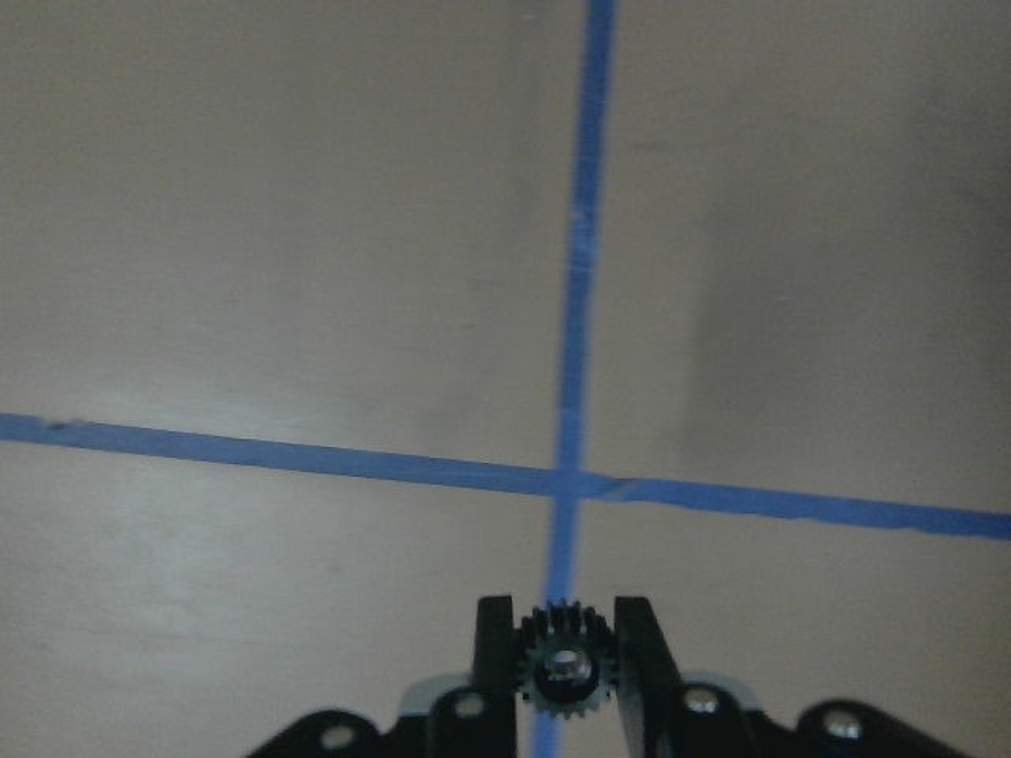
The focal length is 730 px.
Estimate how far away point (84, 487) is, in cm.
26.5
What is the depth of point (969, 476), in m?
0.26
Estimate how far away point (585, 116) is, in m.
0.25
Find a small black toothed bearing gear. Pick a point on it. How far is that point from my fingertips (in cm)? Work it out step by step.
Where the fingertips would meet: pixel (564, 648), depth ≈ 16.0 cm
Small black toothed bearing gear: pixel (566, 643), depth ≈ 14.6 cm
Ahead = object depth − fingertip depth = 14.6 − 16.0 = -1.4 cm
Right of the fingertips ≈ -0.1 cm
Down from the fingertips ≈ -0.6 cm
Total distance = √(ahead² + right² + down²) = √((-1.4)² + (-0.1)² + (-0.6)²) = 1.5 cm
